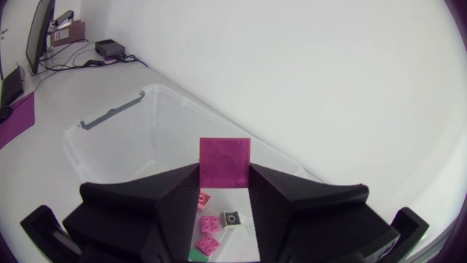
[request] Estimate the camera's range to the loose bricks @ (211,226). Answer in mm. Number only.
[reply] 257
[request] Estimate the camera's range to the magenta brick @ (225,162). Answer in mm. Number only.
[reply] 99
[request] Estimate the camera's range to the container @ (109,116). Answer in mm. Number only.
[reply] 200
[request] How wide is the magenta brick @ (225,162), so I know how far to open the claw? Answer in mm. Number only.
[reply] 31
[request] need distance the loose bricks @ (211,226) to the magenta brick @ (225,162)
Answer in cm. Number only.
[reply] 22.8
